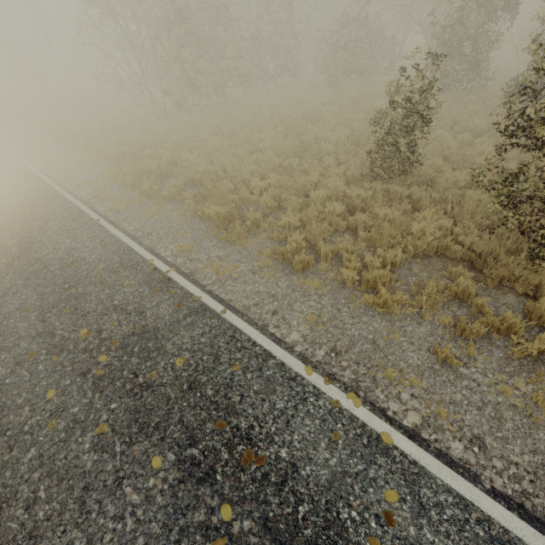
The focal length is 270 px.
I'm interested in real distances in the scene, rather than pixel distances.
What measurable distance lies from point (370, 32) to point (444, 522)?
25199mm

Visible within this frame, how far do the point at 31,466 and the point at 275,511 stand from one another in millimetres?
3041

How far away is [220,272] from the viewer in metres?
5.88

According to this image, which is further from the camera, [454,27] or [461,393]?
[454,27]

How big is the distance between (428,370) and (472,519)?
1.69 meters

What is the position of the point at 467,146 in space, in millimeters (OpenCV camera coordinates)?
(6976, -4514, 9727)

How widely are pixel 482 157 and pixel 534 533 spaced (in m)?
8.73

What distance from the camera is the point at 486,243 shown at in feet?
18.3

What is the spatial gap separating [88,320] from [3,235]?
539 centimetres

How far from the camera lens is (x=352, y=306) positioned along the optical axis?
198 inches

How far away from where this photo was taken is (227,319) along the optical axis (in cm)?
488

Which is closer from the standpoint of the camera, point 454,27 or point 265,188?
point 265,188

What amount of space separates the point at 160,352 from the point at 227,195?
508 centimetres

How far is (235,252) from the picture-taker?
6559 millimetres

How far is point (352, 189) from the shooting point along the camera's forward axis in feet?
23.8

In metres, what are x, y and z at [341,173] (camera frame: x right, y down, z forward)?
(2.22, -3.17, 8.71)

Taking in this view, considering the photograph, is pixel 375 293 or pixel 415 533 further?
pixel 375 293

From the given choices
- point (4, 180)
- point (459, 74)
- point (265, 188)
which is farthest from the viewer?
point (459, 74)

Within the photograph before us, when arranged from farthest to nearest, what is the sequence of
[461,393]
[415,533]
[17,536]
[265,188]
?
[265,188] → [461,393] → [17,536] → [415,533]

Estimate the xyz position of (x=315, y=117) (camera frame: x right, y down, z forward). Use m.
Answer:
(2.18, -7.87, 13.80)

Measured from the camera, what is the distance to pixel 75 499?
3.07 metres

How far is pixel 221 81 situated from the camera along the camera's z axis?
16969 millimetres

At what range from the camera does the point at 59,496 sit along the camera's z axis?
10.2ft
